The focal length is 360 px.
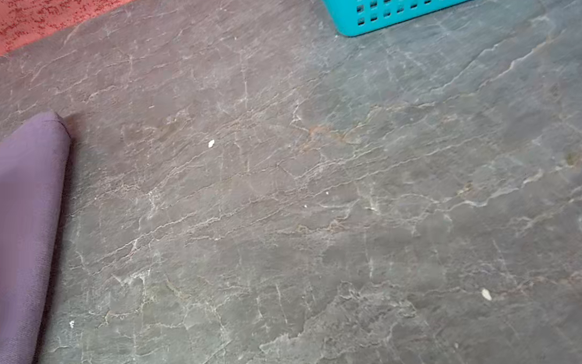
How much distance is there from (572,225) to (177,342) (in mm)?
253

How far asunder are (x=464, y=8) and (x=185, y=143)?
264 mm

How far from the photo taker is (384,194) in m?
0.261

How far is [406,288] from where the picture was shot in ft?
0.744

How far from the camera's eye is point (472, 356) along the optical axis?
201 millimetres

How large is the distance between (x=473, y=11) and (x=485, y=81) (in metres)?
0.073

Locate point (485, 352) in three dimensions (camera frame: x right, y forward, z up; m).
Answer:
(0.102, 0.201, -0.086)

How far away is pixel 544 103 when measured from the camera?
0.268 metres

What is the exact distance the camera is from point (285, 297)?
241 millimetres

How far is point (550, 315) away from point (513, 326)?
0.061ft

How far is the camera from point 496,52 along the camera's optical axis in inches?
11.77

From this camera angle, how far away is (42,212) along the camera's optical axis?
315mm

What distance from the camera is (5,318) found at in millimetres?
266

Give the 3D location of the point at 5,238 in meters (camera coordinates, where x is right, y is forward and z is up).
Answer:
(-0.273, 0.315, -0.050)

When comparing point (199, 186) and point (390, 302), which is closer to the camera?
point (390, 302)

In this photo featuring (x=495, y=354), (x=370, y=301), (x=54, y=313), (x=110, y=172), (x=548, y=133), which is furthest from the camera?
(x=110, y=172)

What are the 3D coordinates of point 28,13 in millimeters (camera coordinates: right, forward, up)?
(-403, 528, 239)

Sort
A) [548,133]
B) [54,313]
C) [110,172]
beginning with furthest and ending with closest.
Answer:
1. [110,172]
2. [54,313]
3. [548,133]

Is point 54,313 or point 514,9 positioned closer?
point 54,313

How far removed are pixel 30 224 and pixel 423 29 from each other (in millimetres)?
386

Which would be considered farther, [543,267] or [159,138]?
[159,138]

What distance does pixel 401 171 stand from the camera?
0.267 metres

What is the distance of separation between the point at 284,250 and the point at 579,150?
193 millimetres
